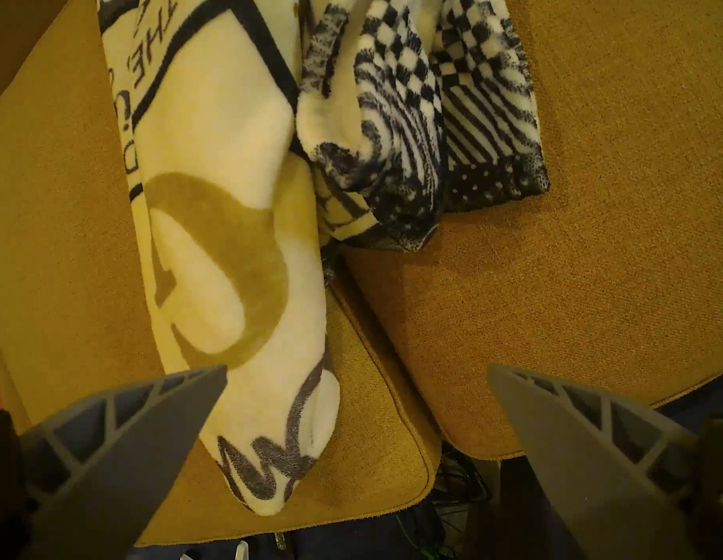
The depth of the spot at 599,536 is 2.5 in.
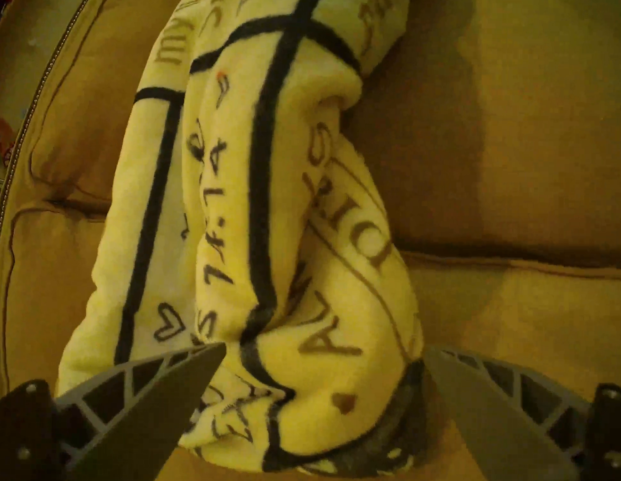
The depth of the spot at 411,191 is 9.2 in.
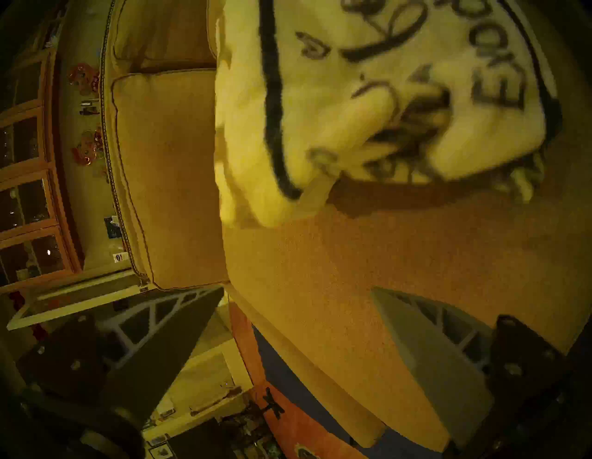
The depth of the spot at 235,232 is 19.9 in.
